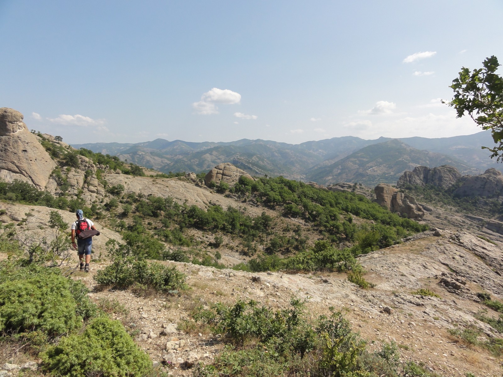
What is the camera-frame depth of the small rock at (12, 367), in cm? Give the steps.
Opposite edges: (2, 365), (19, 368)
True span parallel to the image plane ≈ 26.4 cm
Span in the image = √((19 − 2)² + (368 − 365)²) = 17 px
Focal length ≈ 210 px
Depth = focal length × true span / span in the image = 210 × 26.4 / 17 = 326.1 cm
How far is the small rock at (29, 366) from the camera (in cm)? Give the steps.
Opposite edges: (21, 366), (38, 366)
True span parallel to the image plane ≈ 25.8 cm
Span in the image = 38 − 21 = 17 px
Depth = focal length × true span / span in the image = 210 × 25.8 / 17 = 318.7 cm
